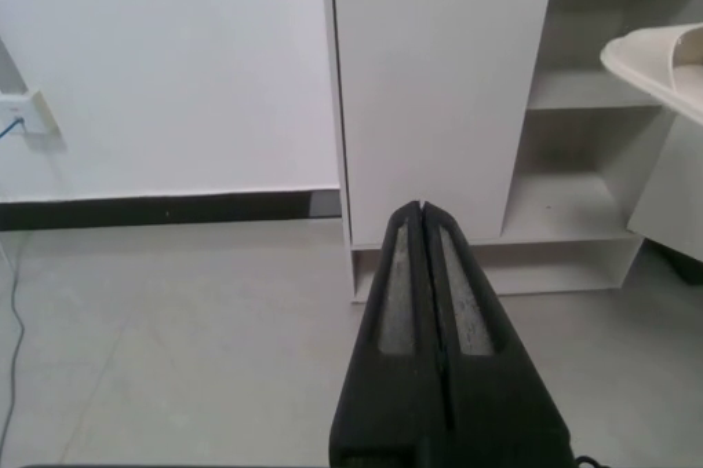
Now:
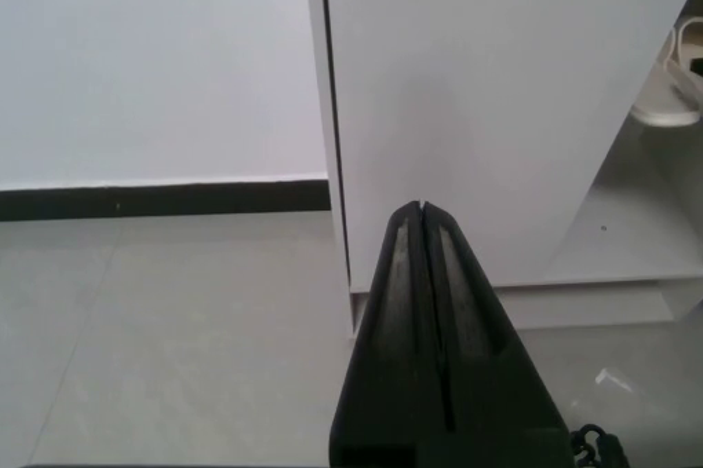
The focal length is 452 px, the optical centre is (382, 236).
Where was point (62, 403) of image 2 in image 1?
[124, 352]
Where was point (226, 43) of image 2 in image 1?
[263, 80]
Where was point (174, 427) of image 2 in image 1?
[213, 366]
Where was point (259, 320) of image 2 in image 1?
[281, 292]
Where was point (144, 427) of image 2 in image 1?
[189, 367]
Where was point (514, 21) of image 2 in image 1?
[448, 35]
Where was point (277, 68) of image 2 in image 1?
[299, 98]
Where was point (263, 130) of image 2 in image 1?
[287, 146]
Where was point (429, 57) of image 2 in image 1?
[399, 58]
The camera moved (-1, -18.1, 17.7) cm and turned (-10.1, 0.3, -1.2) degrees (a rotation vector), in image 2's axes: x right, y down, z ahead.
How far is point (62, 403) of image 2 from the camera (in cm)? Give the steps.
In image 1: (124, 352)
Lens distortion: small
With the camera's turn undone = (124, 352) rotated by (10.1, -0.3, 1.2) degrees = (127, 265)
Parallax in y = 265 - 403 = -138 px
Pixels from centre = 265 - 236 = 29 px
Depth = (focal length * move down - pixels from centre * move ahead) / parallax = (452 * (-18.1) - 29 * 17.7) / (-138) = (-8181.2 - 513.3) / (-138) = -8694.5 / (-138) = 63.0 cm
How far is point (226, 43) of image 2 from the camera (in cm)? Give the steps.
In image 1: (263, 80)
Lens distortion: small
With the camera's turn undone = (263, 80) rotated by (10.1, -0.3, 1.2) degrees = (255, -19)
Parallax in y = -19 - 43 = -62 px
Pixels from centre = -19 - 236 = -255 px
Depth = (focal length * move down - pixels from centre * move ahead) / parallax = (452 * (-18.1) - (-255) * 17.7) / (-62) = (-8181.2 - (-4513.5)) / (-62) = -3667.7 / (-62) = 59.2 cm
